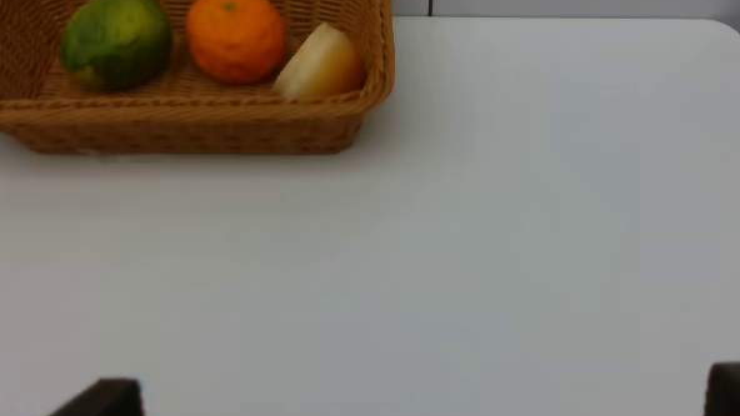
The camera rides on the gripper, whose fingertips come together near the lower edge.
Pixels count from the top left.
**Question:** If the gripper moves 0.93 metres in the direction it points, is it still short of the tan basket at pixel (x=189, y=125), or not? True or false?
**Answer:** false

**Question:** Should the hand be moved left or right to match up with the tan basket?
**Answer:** left

